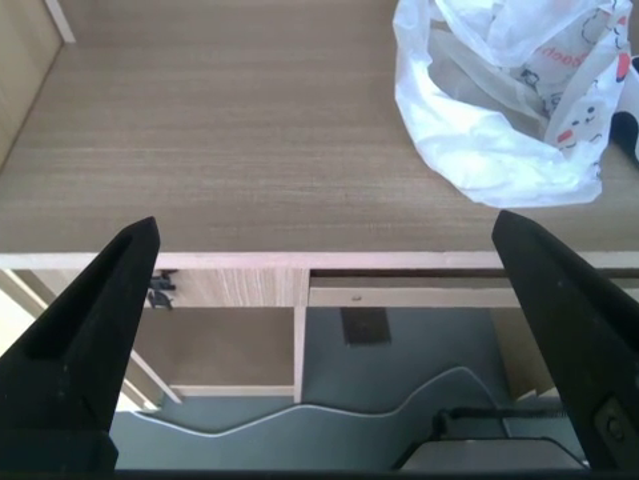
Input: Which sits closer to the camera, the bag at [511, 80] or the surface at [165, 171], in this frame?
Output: the surface at [165, 171]
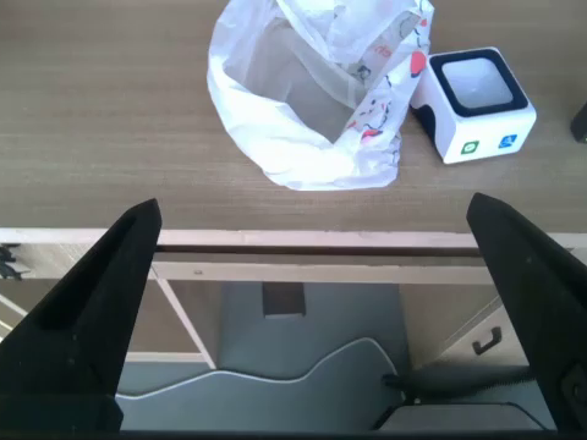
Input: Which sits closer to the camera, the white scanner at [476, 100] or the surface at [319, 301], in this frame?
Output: the white scanner at [476, 100]
